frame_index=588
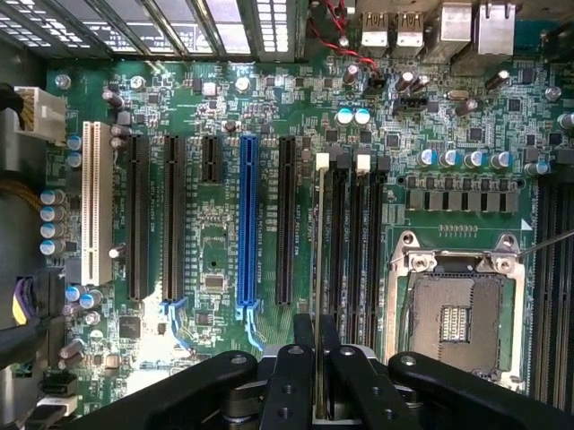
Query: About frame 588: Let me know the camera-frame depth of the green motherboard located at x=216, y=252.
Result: Somewhere near 0.197 m.
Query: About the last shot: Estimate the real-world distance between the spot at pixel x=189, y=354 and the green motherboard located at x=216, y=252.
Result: Best guess: 0.059 m.
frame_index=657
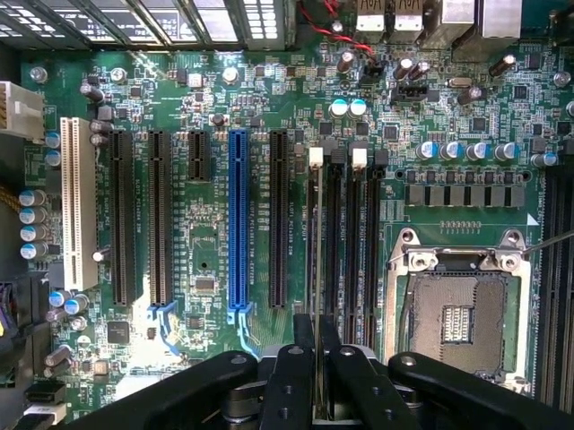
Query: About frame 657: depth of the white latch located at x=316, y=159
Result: I'd estimate 0.166 m.
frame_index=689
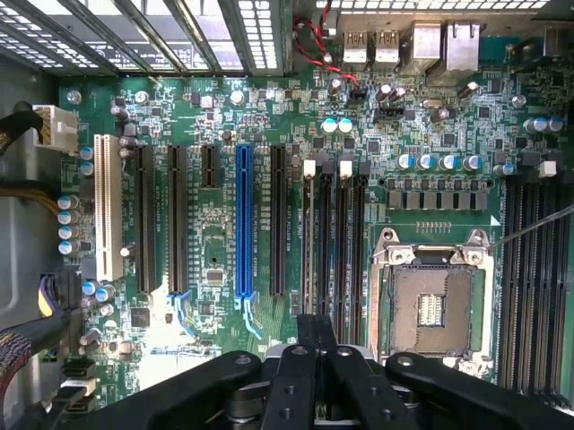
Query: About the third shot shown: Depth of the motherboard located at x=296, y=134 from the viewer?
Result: Maybe 0.214 m.
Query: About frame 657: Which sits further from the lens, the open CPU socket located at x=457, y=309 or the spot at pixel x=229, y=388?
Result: The farther one is the open CPU socket located at x=457, y=309.
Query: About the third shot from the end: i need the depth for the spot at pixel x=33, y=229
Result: I'd estimate 0.192 m.
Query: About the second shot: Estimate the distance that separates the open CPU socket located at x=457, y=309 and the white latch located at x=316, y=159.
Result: It comes to 0.110 m.
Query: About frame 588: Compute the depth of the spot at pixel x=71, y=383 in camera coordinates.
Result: Somewhere near 0.195 m.
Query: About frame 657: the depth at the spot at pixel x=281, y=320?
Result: Its depth is about 0.189 m.
